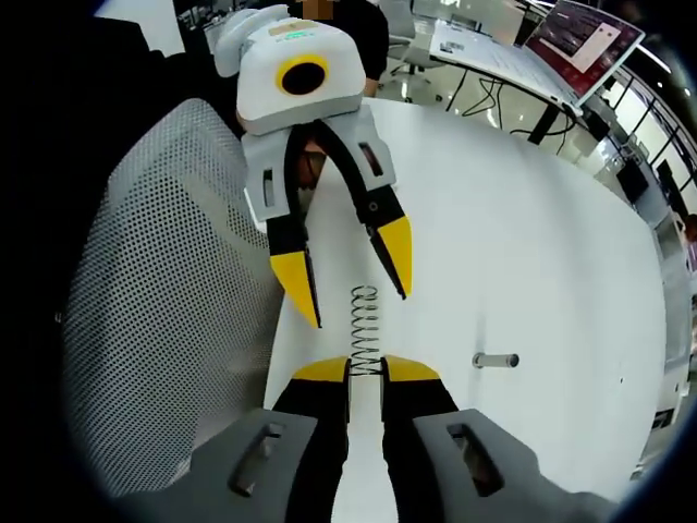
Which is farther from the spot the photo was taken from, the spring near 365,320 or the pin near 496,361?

the spring

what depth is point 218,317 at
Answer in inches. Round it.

Roughly 7 in from the viewpoint.

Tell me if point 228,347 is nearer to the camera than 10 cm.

no

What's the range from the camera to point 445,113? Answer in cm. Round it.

The camera is 35 cm from point 445,113.

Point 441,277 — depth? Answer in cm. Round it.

Somewhere near 22 cm.

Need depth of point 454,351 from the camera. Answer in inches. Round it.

Close to 8 in.

